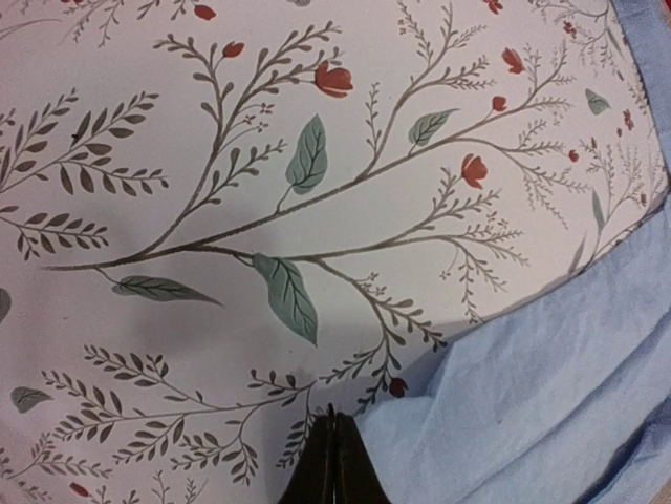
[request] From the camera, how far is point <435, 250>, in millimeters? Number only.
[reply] 147
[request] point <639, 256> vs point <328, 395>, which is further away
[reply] point <639, 256>
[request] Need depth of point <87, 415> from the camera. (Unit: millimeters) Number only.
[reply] 111
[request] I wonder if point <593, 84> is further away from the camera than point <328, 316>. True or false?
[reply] True.
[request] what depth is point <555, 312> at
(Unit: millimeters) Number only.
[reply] 167
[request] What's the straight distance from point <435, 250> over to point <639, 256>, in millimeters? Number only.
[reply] 181
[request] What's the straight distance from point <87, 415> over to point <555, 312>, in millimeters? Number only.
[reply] 230
